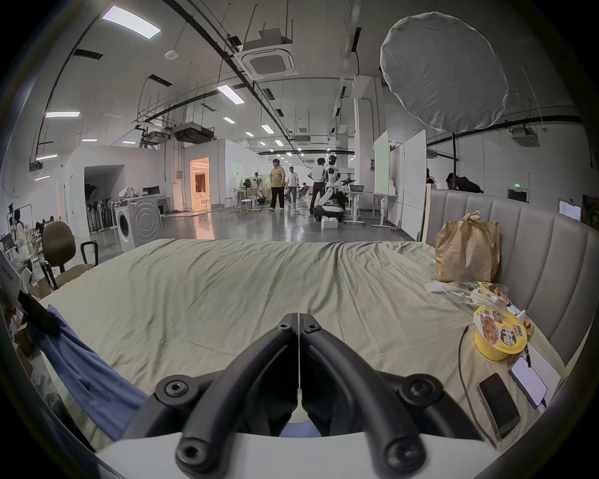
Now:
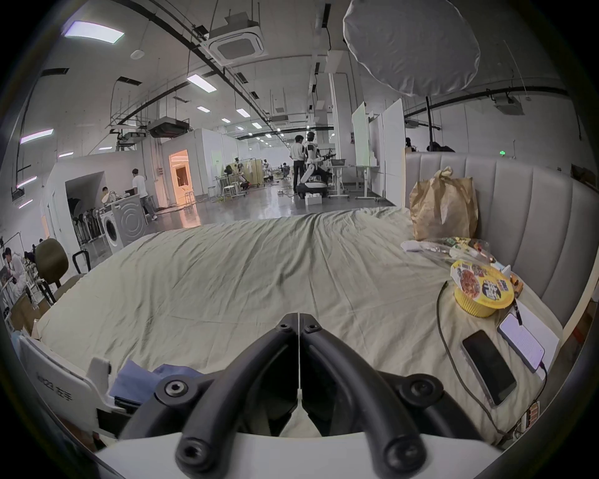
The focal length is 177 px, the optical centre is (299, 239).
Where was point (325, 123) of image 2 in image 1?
[346, 147]
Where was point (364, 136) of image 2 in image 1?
[384, 164]
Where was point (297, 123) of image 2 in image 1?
[319, 144]
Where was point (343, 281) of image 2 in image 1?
[372, 322]
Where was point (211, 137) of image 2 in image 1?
[234, 149]
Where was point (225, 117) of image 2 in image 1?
[249, 130]
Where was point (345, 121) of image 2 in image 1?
[366, 147]
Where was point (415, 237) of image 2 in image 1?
[438, 277]
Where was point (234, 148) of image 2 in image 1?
[255, 162]
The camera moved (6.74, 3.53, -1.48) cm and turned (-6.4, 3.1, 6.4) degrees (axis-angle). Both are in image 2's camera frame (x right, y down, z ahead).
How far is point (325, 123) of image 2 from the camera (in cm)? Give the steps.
Match in image 1: (346, 147)
Lens distortion: too large to triangulate
Depth by eye ≈ 596.3 cm
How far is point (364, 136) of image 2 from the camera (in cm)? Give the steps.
Match in image 1: (384, 164)
Lens distortion: too large to triangulate
Depth by eye ≈ 326.5 cm
